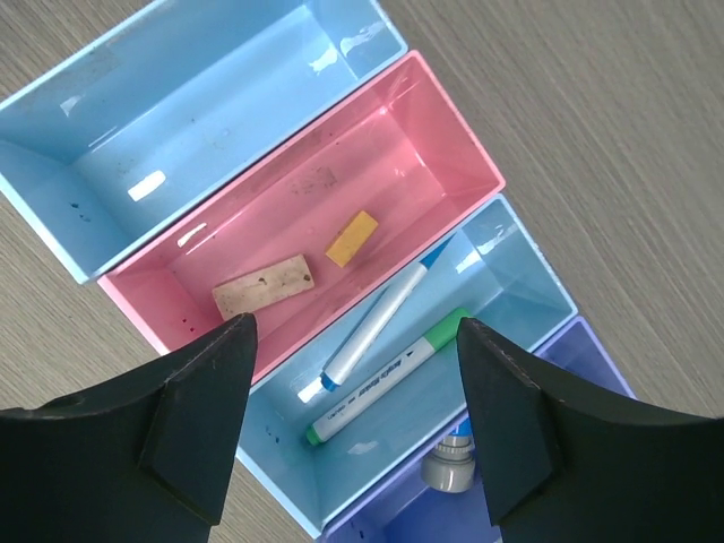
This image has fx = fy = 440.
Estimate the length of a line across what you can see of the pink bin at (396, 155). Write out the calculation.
Actual size ≈ 16.5 cm
Edge pixels: (155, 347), (462, 120)
Apparent size = √((462 − 155)² + (347 − 120)²) = 382 px
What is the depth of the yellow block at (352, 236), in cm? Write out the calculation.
Actual size ≈ 3.1 cm
Edge pixels: (332, 261), (370, 217)
Apparent size = √((370 − 332)² + (261 − 217)²) = 58 px
Distance from the camera = focal length × actual size / apparent size = 440 × 3.1 / 58 = 23.5 cm
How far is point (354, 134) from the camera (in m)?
0.259
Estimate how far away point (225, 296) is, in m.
0.243
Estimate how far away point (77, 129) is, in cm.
21.3
